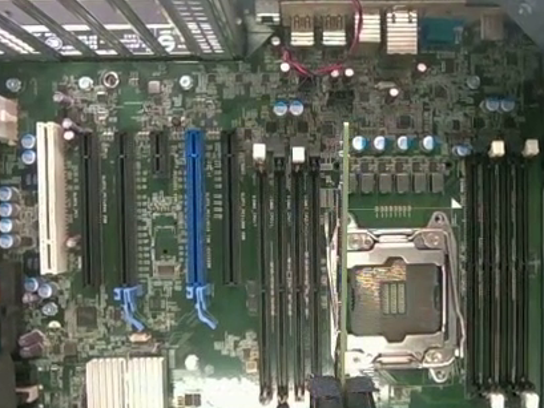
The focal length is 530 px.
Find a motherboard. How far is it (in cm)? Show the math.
Location: (201, 210)
Edges: (25, 282), (540, 231)
Span in pixels = √((540 - 25)² + (282 - 231)²) = 518 px
Actual span ≈ 30.5 cm
Depth = focal length × actual span / span in pixels = 530 × 30.5 / 518 = 31.2 cm
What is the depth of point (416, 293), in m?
0.313
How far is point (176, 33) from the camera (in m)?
0.265
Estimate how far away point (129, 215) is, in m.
0.302
